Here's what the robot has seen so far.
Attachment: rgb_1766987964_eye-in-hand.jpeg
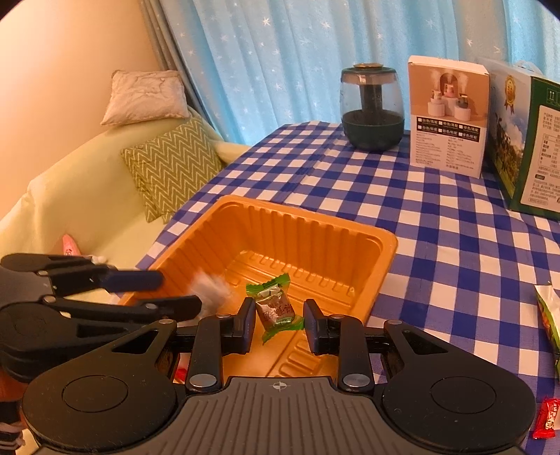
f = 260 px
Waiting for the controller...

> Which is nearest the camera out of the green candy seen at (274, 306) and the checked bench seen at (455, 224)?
the green candy
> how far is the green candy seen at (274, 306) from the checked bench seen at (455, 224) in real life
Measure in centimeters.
roughly 27.2 cm
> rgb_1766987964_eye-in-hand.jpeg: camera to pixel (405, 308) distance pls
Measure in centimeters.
roughly 22.8 cm
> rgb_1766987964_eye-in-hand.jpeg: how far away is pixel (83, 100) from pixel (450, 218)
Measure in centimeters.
roughly 159.5 cm
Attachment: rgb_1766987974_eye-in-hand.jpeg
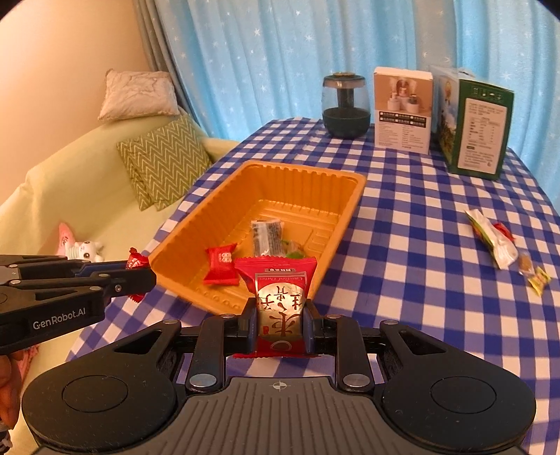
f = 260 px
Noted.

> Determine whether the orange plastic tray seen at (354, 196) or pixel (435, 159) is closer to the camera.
the orange plastic tray seen at (354, 196)
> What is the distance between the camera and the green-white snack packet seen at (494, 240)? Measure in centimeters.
roughly 28.3 cm
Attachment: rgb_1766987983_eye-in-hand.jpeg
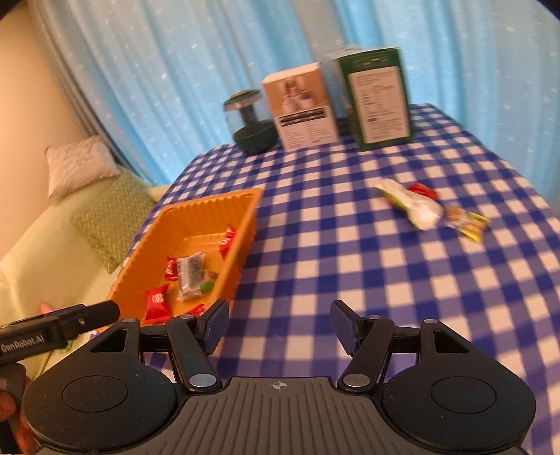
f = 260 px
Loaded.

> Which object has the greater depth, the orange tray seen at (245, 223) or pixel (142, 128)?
pixel (142, 128)
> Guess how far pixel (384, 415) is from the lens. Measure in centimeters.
roughly 4.2 cm
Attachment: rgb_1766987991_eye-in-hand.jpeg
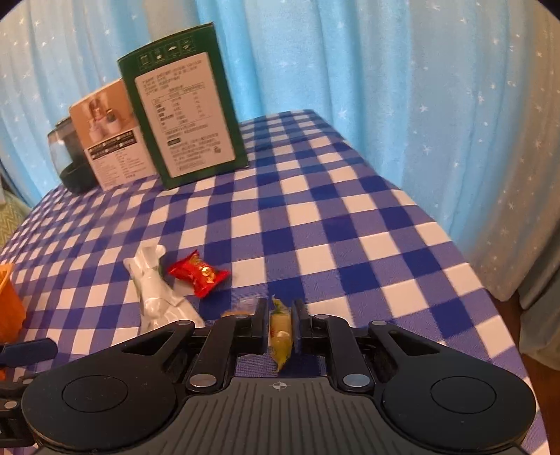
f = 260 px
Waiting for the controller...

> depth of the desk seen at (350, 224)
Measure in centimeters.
roughly 23.0 cm
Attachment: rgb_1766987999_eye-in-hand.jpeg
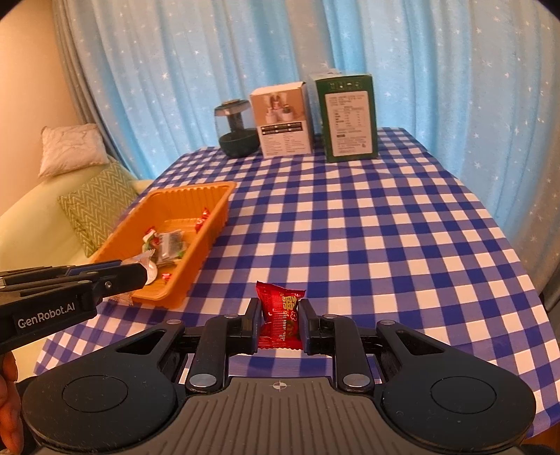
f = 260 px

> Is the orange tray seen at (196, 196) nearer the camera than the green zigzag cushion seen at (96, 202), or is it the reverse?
the orange tray
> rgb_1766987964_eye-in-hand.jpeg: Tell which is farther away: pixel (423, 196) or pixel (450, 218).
pixel (423, 196)
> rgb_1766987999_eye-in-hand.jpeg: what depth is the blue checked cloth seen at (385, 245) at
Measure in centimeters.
roughly 36.1 cm
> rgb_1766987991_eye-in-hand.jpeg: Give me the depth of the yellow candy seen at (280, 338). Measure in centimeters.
roughly 11.7 cm
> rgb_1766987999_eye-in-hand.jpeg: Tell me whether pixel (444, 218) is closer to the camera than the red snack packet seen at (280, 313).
no
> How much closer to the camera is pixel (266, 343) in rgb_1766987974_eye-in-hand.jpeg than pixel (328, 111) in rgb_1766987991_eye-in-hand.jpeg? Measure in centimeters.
43.3 cm
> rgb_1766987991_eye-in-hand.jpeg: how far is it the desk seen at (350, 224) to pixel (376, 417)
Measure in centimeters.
roughly 19.9 cm
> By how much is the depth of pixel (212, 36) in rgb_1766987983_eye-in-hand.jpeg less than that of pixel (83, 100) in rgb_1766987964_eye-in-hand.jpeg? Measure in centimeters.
26.6 cm
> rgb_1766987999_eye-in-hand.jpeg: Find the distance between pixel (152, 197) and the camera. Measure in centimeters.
roughly 50.8 cm
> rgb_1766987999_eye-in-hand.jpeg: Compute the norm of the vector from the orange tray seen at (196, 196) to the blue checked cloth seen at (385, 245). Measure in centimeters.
roughly 35.6 cm
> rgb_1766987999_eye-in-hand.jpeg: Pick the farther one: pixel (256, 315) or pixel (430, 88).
pixel (430, 88)
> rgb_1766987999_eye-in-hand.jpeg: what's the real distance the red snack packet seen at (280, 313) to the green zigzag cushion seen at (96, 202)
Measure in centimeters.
roughly 134.6 cm
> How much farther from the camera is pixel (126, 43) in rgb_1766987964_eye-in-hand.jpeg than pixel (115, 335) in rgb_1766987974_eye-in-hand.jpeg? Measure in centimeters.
67.1 cm
